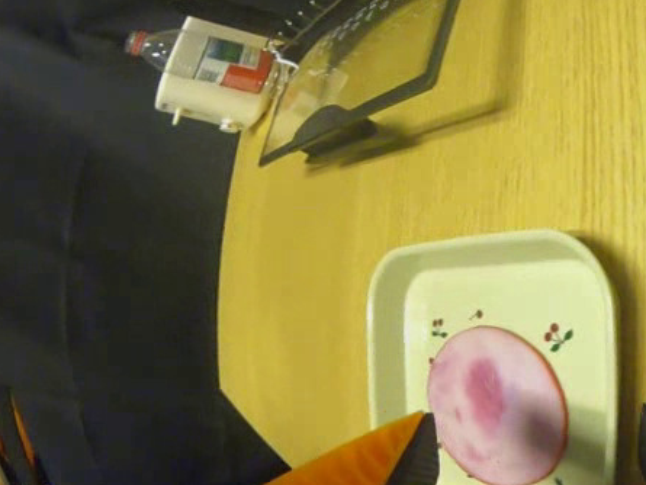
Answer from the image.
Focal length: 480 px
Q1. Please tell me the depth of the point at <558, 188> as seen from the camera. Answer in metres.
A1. 0.171 m

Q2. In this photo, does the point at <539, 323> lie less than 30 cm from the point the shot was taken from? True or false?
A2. true

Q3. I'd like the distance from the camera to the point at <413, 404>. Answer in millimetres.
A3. 237 mm

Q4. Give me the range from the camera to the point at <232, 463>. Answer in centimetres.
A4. 95.2 cm

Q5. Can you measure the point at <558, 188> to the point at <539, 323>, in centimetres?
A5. 6.4 cm

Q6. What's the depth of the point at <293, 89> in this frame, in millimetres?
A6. 369 mm

